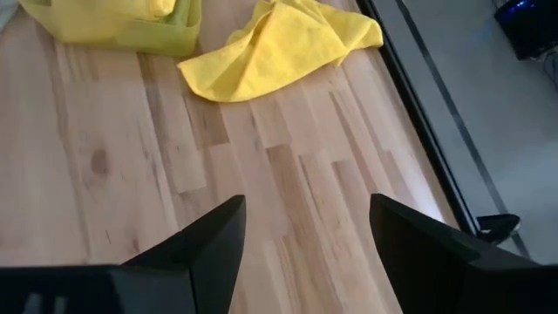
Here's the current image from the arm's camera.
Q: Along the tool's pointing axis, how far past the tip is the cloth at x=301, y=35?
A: 36.5 centimetres
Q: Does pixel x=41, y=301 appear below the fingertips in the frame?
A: Yes
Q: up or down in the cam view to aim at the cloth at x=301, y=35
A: Up
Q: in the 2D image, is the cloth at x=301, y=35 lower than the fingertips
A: No
